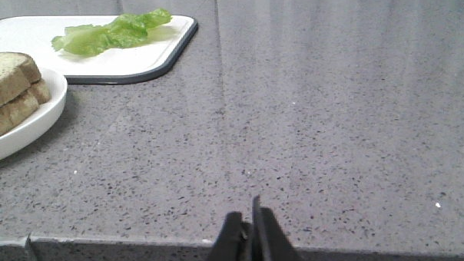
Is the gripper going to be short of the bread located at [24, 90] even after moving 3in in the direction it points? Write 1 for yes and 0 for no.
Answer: 1
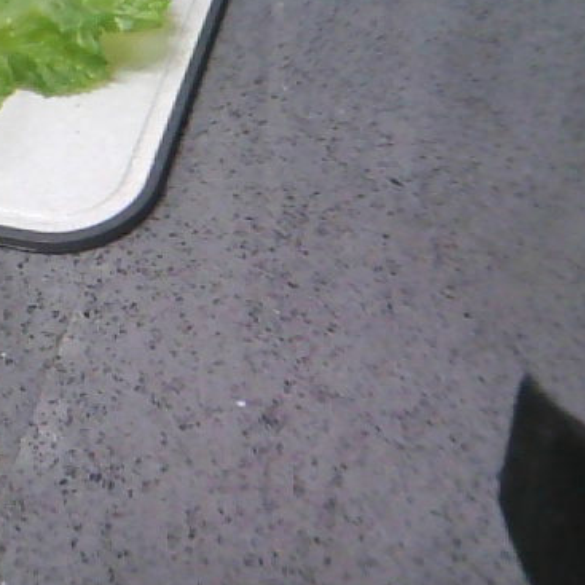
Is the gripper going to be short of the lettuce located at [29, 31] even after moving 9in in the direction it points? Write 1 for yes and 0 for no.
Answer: 1
